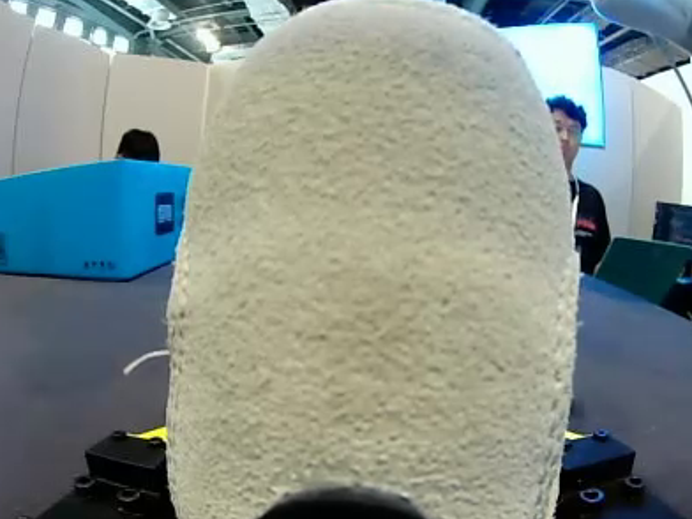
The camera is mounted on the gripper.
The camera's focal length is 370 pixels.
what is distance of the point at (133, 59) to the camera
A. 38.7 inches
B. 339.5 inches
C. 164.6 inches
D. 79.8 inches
D.
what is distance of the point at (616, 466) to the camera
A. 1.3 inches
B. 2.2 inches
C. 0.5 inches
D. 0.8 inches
B.
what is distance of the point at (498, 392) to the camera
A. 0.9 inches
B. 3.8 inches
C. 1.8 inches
C.
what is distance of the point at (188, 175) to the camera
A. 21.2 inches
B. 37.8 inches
A.
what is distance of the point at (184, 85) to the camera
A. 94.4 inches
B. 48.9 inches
A.
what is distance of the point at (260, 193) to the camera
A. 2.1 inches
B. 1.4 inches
A.
